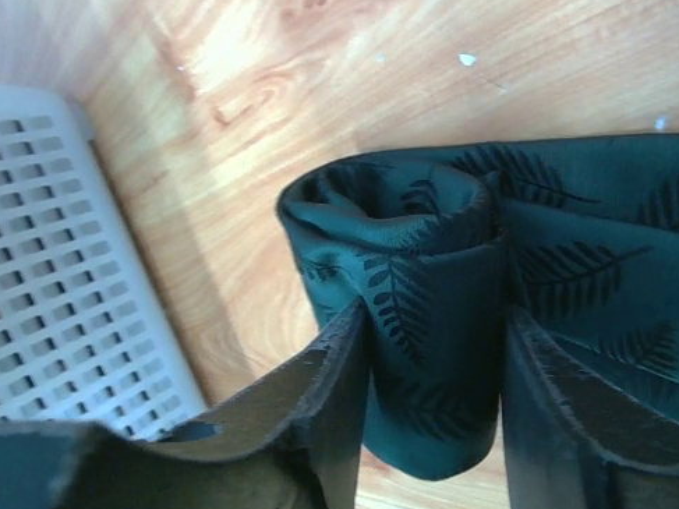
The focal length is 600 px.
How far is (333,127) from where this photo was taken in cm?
18.2

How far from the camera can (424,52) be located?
0.476ft

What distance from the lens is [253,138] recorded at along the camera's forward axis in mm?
217

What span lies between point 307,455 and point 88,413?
0.245 m

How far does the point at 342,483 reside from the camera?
10.2 cm

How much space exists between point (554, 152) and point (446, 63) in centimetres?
3.6

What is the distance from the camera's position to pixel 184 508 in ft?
0.157

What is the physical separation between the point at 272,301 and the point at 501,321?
0.453 feet

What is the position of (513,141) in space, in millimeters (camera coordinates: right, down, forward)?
(39, -25, 131)

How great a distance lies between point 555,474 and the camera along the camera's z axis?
0.250 feet

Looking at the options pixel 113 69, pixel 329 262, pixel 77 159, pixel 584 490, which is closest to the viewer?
pixel 584 490

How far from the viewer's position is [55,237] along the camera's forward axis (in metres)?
0.294

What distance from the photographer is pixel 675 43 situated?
3.93 inches

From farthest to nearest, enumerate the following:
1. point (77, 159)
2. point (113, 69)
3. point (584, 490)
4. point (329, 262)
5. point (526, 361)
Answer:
point (77, 159)
point (113, 69)
point (329, 262)
point (526, 361)
point (584, 490)

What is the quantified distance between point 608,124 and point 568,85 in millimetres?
12

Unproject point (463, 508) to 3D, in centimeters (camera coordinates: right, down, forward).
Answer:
(4.3, 8.8, 20.6)

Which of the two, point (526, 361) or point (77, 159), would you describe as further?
point (77, 159)

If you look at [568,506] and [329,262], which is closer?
[568,506]

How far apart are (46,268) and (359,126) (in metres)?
0.181

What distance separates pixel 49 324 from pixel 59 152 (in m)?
0.080

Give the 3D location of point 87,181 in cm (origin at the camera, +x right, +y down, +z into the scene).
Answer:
(-11.8, -3.5, 31.0)

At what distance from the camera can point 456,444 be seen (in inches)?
5.28

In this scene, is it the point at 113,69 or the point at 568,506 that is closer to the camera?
the point at 568,506
